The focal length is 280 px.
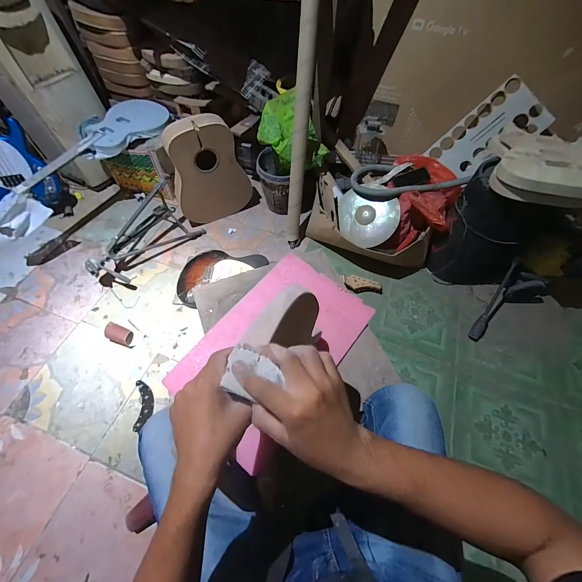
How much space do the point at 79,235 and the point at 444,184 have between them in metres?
1.816

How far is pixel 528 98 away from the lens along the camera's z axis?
45.90 inches

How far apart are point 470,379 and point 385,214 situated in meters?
0.775

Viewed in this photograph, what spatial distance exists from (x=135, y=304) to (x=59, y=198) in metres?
0.784

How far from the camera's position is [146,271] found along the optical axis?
135.6 cm

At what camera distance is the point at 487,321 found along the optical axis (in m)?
1.231

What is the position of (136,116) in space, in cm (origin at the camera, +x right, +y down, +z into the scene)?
(-76.4, -86.5, 136.7)

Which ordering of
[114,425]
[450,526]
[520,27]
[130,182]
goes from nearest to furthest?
1. [450,526]
2. [114,425]
3. [520,27]
4. [130,182]

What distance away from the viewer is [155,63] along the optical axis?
1.370 meters

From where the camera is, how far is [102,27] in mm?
1326

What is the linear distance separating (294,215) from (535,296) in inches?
47.20

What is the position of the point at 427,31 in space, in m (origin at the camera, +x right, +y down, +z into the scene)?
(0.589, -1.122, 1.190)

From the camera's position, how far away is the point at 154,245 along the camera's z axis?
1445 mm

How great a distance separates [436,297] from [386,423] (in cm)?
92.6

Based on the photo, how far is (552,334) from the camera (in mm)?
1217

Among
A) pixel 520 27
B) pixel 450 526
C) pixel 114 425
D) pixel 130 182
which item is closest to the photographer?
pixel 450 526

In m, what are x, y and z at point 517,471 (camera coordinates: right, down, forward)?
(0.789, 0.629, 0.963)

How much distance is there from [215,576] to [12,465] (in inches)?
40.17

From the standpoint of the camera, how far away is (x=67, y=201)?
1511 mm

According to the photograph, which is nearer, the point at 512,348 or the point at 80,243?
the point at 512,348

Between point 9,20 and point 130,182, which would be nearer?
point 9,20

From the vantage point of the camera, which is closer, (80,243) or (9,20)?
(9,20)

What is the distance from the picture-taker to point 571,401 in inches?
45.62
